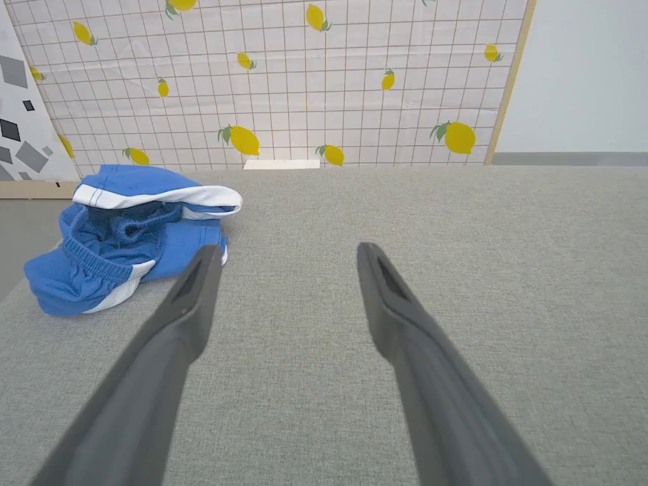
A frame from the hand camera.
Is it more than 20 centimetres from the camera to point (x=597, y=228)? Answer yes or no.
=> yes
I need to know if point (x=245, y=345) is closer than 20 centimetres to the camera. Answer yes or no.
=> no
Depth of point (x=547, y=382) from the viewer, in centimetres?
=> about 24.1 centimetres
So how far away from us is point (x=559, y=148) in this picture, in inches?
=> about 46.3 inches
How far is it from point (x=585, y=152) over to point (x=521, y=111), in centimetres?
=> about 27.4 centimetres
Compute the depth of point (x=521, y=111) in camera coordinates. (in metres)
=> about 1.098 metres
